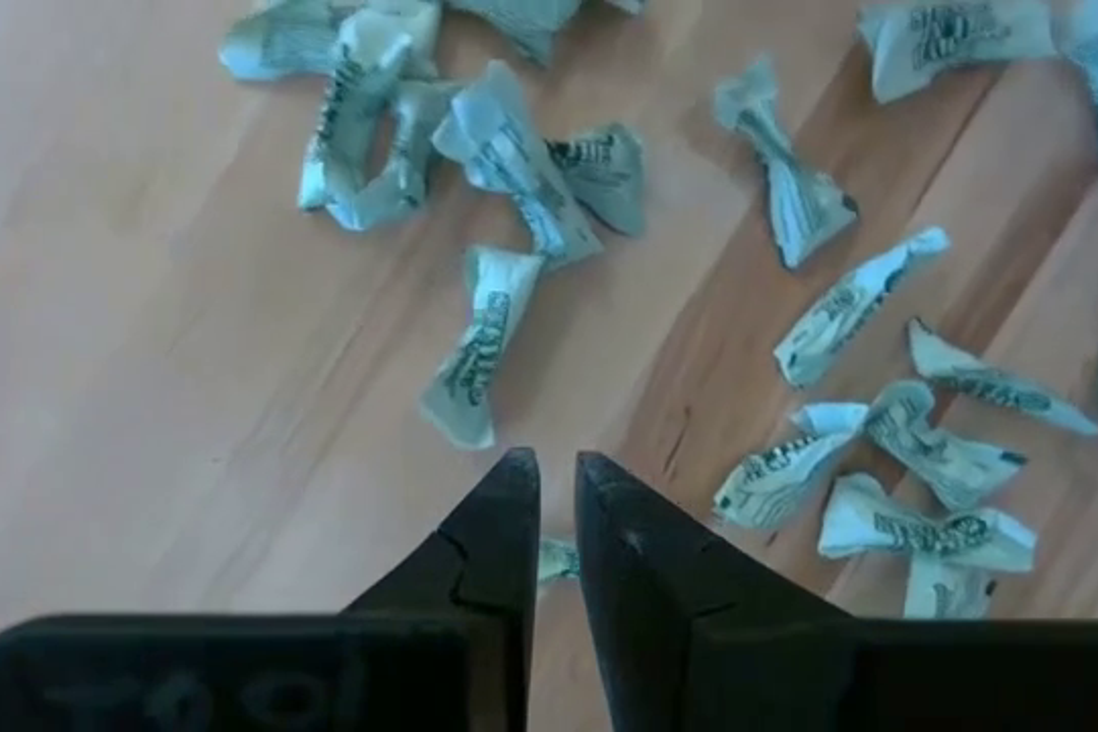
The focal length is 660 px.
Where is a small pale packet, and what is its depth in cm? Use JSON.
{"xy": [501, 277], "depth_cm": 18.4}
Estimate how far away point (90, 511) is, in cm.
19.0
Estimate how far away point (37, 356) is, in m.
0.186
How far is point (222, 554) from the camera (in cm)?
19.3
